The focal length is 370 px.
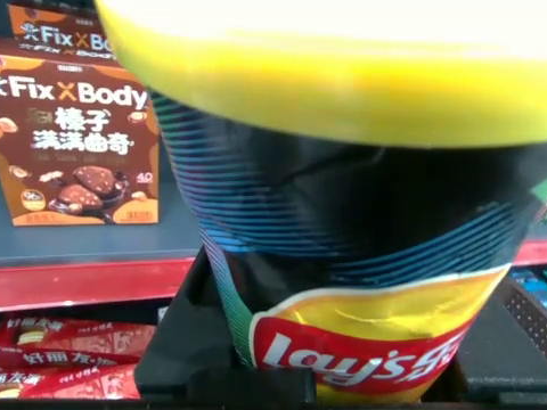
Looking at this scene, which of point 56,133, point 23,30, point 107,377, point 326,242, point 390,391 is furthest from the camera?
point 107,377

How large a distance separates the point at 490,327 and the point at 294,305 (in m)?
0.05

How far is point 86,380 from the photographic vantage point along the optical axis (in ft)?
1.86

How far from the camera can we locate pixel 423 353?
6.4 centimetres

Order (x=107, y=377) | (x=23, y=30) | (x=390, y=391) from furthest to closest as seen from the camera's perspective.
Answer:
(x=107, y=377) → (x=23, y=30) → (x=390, y=391)

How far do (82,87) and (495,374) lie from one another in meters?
0.34

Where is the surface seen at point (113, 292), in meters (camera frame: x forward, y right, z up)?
(0.377, -0.155, -0.085)

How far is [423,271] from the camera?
5.1 cm

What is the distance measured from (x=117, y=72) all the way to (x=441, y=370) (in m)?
0.32

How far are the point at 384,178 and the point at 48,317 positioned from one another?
70.6cm

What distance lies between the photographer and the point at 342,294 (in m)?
0.06

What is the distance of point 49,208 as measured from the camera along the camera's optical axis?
1.235ft

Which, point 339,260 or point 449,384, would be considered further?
point 449,384

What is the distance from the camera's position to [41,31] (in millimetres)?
399

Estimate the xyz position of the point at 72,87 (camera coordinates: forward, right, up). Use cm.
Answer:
(31.1, -16.0, 9.4)

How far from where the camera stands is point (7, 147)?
0.33m

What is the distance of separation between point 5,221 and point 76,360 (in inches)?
12.08

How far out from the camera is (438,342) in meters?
0.06

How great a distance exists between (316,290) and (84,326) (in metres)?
0.66

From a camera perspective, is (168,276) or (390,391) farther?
(168,276)

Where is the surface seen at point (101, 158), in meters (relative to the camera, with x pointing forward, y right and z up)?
(0.355, -0.156, 0.042)

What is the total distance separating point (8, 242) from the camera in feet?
1.20

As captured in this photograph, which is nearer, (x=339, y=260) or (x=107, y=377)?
(x=339, y=260)
